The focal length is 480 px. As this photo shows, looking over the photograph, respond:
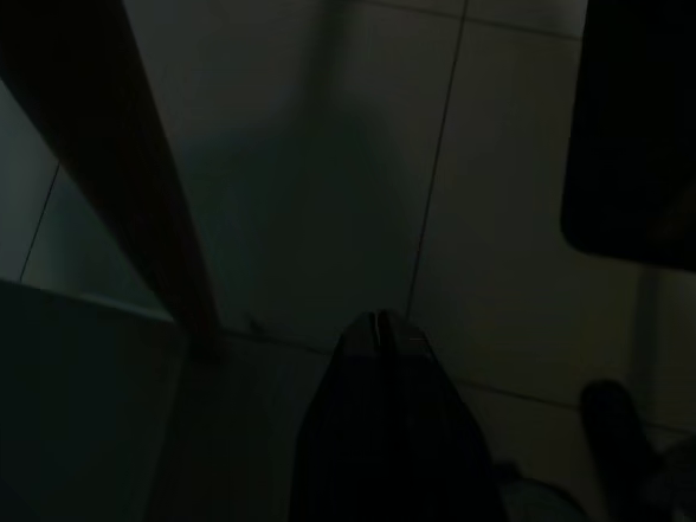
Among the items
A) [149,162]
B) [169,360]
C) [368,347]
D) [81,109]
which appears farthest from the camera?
[169,360]

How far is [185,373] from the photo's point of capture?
27.28 inches

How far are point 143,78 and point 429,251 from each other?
0.587m

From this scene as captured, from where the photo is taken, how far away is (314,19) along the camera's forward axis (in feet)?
2.749

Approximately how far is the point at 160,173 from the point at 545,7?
2.780 feet

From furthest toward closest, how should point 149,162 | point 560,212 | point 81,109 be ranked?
1. point 560,212
2. point 149,162
3. point 81,109

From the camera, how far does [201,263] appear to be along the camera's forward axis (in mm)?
375

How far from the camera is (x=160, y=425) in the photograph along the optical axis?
58.7 centimetres

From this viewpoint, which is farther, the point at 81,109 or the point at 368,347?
the point at 81,109

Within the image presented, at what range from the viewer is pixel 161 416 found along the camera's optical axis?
58.6 centimetres

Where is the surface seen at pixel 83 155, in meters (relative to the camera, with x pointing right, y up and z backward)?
(-0.110, 0.044, -0.193)

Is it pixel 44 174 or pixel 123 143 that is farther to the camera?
pixel 44 174

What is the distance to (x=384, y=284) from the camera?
0.729 m

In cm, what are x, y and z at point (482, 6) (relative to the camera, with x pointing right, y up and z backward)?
(23.7, 44.9, -83.7)

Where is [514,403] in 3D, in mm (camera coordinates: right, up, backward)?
(245, -210, -690)

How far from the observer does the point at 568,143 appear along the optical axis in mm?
779

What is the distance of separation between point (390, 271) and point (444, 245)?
0.096 m

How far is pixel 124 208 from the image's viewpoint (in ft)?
0.779

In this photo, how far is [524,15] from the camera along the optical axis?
0.833 m

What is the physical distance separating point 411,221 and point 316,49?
13.90 inches

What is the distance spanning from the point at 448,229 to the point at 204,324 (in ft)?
1.395

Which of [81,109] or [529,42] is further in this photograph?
[529,42]

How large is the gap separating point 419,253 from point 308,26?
1.486ft
